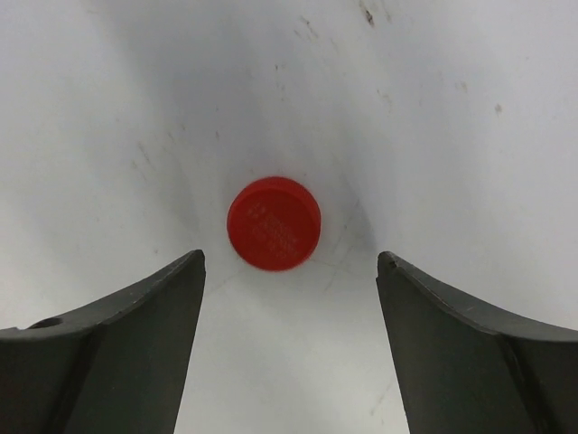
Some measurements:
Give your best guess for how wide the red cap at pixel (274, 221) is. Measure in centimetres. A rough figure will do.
The width of the red cap at pixel (274, 221) is 4 centimeters.
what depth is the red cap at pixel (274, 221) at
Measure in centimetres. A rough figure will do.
The distance from the camera to the red cap at pixel (274, 221) comes out to 14 centimeters.
